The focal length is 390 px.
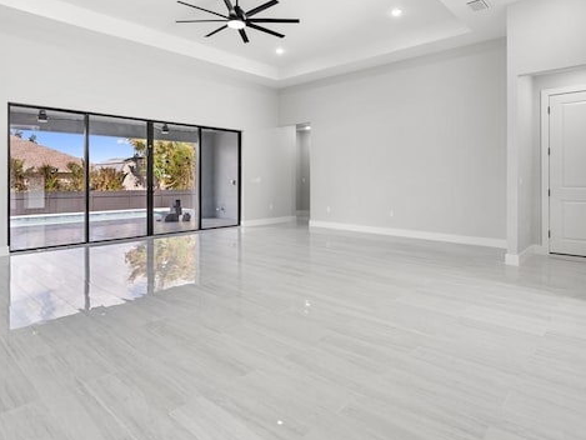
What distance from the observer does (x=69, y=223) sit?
639 cm

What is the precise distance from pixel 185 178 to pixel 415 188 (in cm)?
464

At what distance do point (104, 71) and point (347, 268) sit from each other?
5.28 meters

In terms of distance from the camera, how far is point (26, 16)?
5.00 metres

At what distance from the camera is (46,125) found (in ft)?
19.8

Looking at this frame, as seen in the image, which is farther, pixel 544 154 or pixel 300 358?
pixel 544 154

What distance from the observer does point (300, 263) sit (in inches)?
203

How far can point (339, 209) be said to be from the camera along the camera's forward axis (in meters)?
8.75

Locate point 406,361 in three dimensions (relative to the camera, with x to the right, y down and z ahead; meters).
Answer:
(0.68, 0.85, 2.40)

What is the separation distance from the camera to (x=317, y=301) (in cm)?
353

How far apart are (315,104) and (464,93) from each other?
129 inches

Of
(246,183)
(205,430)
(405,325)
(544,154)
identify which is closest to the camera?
(205,430)

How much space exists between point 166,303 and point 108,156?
4371 mm

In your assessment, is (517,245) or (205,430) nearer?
(205,430)

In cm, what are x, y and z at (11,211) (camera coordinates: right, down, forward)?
(-430, -12, 576)

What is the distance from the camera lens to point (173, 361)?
2352 mm

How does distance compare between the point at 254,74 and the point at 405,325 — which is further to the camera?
the point at 254,74

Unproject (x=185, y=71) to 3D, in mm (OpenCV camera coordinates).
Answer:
(-2168, -2984, 7624)

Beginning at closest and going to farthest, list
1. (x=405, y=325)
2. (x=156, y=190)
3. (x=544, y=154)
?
(x=405, y=325), (x=544, y=154), (x=156, y=190)

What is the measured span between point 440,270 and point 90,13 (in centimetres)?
606

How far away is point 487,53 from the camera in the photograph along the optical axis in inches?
256

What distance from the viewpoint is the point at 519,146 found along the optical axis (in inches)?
204

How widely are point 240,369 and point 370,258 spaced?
352 cm
